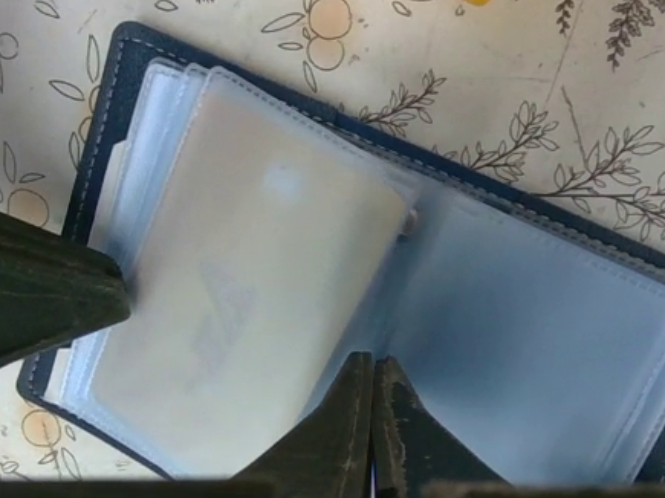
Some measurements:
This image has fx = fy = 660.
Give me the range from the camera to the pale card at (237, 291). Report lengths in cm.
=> Roughly 15.7 centimetres from the viewpoint.
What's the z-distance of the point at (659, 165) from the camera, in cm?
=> Looks like 13.5 centimetres.
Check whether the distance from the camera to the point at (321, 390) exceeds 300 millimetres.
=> no
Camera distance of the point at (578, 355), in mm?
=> About 135 millimetres from the camera.
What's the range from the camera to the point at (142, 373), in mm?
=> The depth is 168 millimetres.
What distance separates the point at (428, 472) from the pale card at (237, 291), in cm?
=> It comes to 8.7 centimetres.
